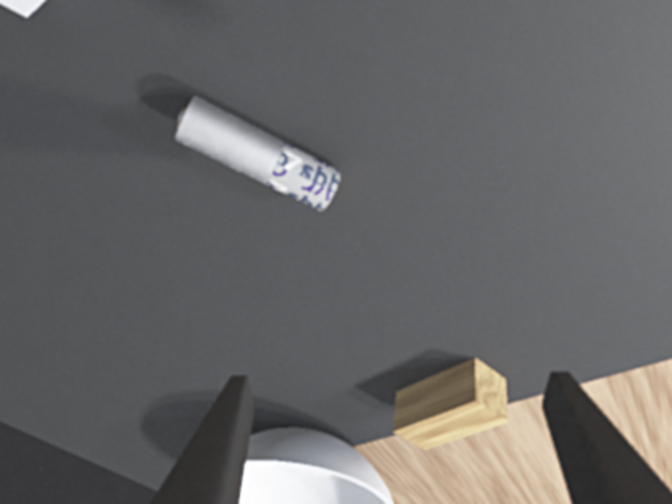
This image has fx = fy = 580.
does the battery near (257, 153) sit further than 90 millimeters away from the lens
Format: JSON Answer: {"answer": true}
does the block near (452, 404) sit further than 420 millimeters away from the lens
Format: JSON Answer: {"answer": false}
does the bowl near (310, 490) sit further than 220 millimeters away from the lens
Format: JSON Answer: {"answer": true}
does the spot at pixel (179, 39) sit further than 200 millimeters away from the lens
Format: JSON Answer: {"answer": false}
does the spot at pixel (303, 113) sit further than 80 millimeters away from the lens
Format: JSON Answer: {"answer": true}
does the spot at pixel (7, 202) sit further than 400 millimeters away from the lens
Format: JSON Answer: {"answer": false}
